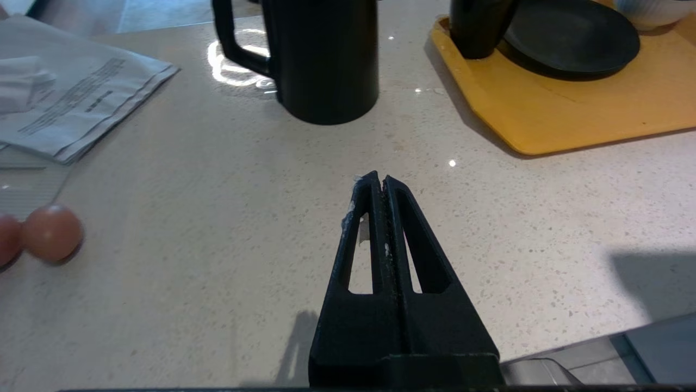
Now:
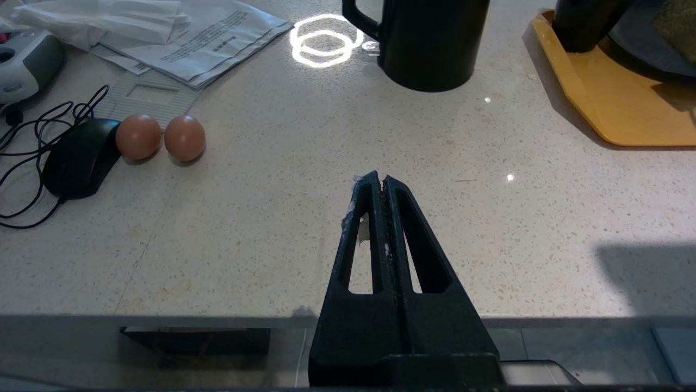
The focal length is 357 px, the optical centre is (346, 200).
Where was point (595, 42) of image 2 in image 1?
[493, 46]
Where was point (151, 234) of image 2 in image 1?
[18, 366]
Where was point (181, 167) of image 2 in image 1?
[54, 267]
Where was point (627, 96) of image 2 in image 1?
[531, 99]
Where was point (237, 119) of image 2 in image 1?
[121, 193]
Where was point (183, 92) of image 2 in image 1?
[50, 170]
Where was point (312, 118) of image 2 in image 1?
[209, 177]
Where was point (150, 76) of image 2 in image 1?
[6, 155]
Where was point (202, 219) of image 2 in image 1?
[86, 330]
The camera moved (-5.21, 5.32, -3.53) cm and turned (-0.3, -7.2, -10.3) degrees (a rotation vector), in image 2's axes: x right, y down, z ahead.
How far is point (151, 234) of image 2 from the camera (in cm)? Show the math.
Same point in image 1: (18, 366)
Lens distortion: small
With the camera's turn undone = (18, 366) rotated by (0.3, 7.2, 10.3) degrees = (72, 296)
Shift in x = 72 - 151 = -79 px
Pixels from centre = 72 - 346 = -274 px
Depth = (focal length * move right - pixels from centre * move ahead) / shift = (357 * (-5.21) - (-274) * (-3.53)) / (-79) = (-1859.97 - 967.22) / (-79) = -2827.19 / (-79) = 35.8 cm
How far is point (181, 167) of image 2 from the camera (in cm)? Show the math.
Same point in image 1: (54, 267)
Lens distortion: small
With the camera's turn undone = (54, 267) rotated by (0.3, 7.2, 10.3) degrees = (116, 215)
Shift in x = 116 - 181 = -65 px
Pixels from centre = 116 - 346 = -230 px
Depth = (focal length * move right - pixels from centre * move ahead) / shift = (357 * (-5.21) - (-230) * (-3.53)) / (-65) = (-1859.97 - 811.9) / (-65) = -2671.87 / (-65) = 41.1 cm
